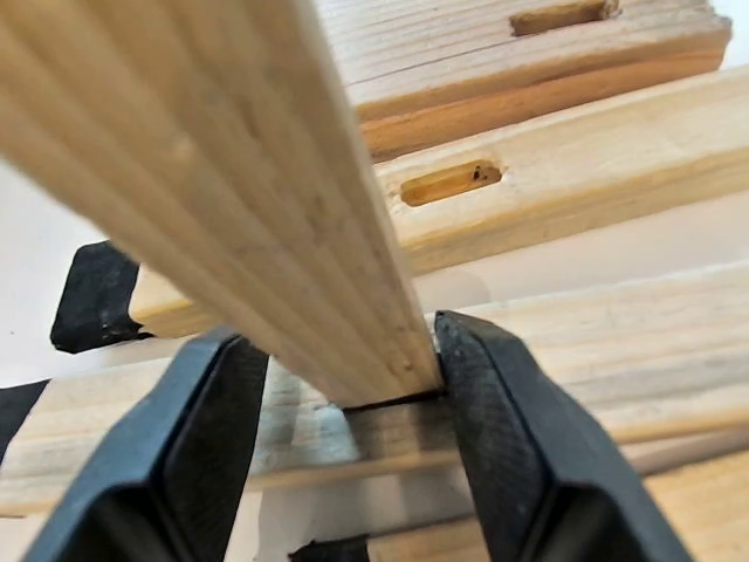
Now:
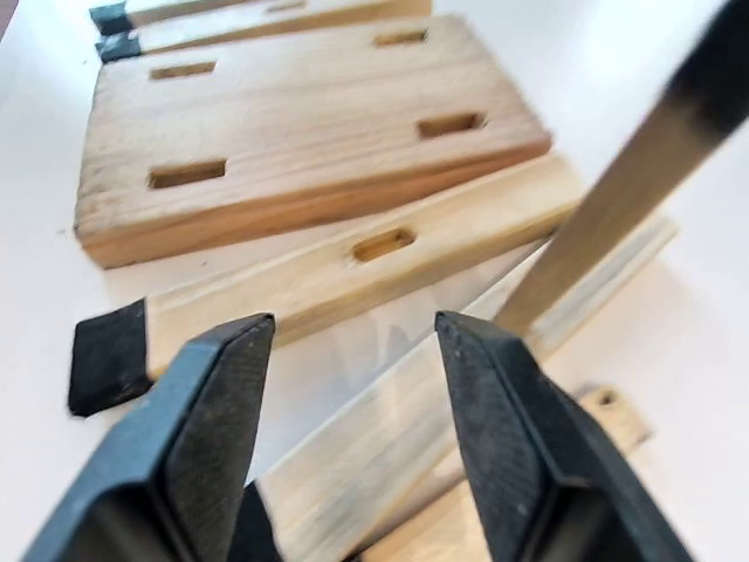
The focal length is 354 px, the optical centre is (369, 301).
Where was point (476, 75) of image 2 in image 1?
out of view
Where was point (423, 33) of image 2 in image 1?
out of view
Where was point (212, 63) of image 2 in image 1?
out of view
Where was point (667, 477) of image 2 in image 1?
out of view
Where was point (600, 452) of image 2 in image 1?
on the gripper
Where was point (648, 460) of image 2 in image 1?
out of view
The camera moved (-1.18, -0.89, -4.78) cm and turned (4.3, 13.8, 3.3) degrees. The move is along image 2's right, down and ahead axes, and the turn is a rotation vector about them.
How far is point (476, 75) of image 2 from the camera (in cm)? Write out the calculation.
Match in image 1: out of view, so can't triangulate
Depth by eye ≈ 20.5 cm
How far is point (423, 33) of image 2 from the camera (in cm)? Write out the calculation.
Match in image 1: out of view, so can't triangulate
Depth by eye ≈ 23.0 cm
